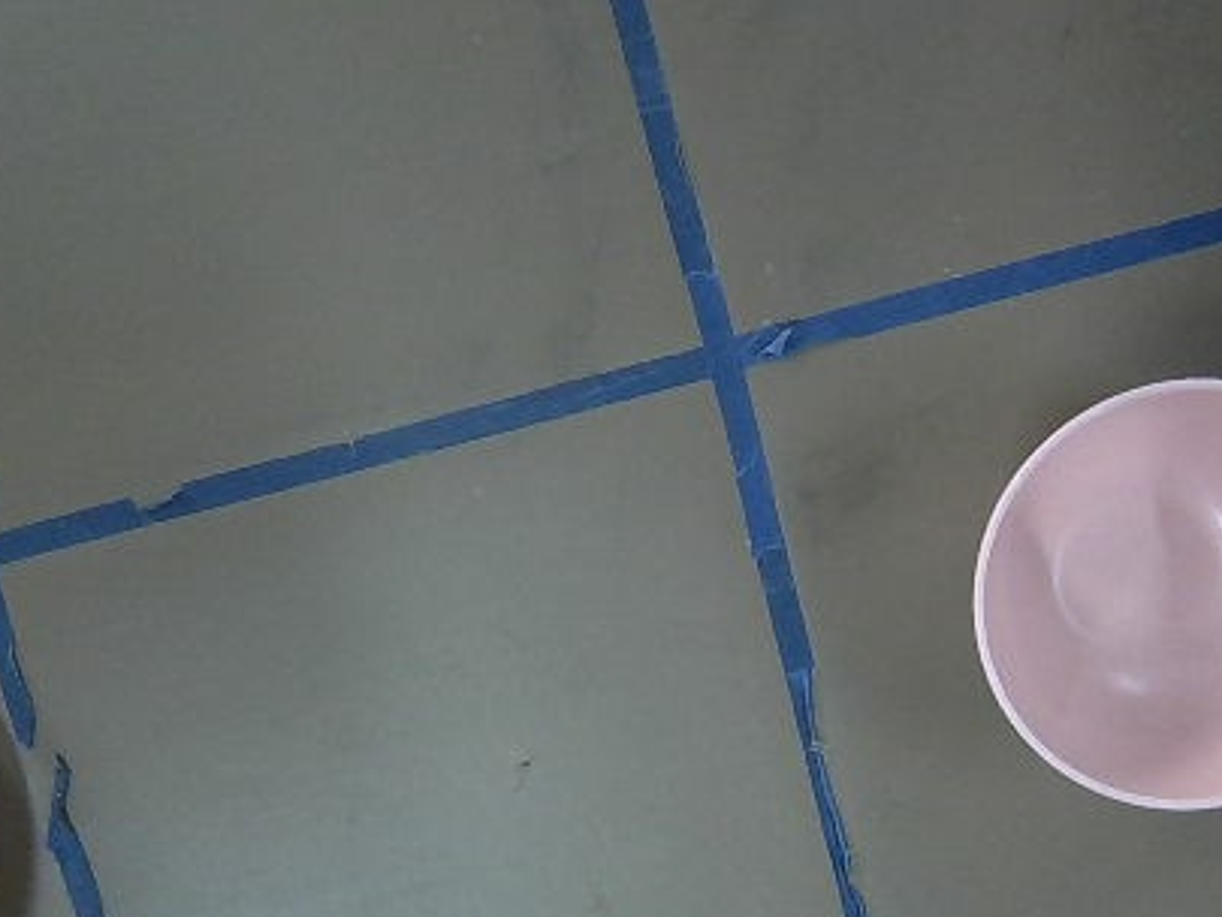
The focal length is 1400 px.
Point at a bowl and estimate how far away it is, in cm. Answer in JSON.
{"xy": [1193, 568], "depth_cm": 42.9}
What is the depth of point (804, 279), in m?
0.423
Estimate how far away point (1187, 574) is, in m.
0.430
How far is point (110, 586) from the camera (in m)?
0.436
